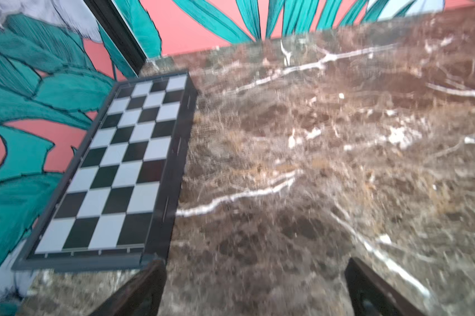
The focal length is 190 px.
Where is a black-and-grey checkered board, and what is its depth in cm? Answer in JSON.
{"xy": [103, 212], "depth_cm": 17.9}
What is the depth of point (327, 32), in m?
0.34
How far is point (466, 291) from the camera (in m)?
0.13
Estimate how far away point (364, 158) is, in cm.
19.7
